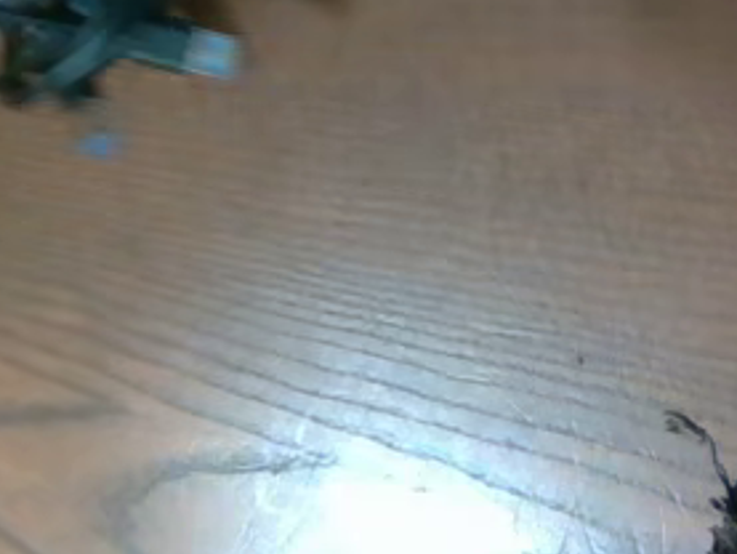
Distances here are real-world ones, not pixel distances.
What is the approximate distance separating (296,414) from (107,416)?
3.03 inches

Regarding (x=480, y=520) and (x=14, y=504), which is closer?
(x=480, y=520)

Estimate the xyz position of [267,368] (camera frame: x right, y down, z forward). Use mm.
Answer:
(-36, 31, 298)

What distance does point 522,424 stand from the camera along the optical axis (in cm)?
27.5

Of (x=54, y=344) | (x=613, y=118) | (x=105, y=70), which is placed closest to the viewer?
(x=613, y=118)

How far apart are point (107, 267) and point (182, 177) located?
0.046 metres

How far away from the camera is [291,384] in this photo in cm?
29.6

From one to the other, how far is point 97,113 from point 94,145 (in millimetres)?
12

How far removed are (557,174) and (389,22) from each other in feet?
0.233

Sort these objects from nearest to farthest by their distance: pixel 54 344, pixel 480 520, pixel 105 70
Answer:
pixel 480 520 → pixel 105 70 → pixel 54 344

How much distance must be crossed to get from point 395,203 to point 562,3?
0.255ft

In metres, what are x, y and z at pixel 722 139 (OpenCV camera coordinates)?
(0.097, -0.038, 0.251)

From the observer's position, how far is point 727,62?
0.815 feet

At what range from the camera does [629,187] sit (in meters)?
0.259

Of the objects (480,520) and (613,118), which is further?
(480,520)

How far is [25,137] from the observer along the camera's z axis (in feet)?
1.045

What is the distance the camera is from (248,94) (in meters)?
0.290

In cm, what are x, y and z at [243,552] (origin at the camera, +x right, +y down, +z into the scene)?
(-4.5, 9.7, 30.8)

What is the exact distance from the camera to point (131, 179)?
0.307 meters

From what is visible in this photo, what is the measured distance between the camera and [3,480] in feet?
1.106

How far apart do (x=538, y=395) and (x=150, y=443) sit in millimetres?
141

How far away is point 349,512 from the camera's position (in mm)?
294

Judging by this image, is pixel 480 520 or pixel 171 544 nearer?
pixel 480 520
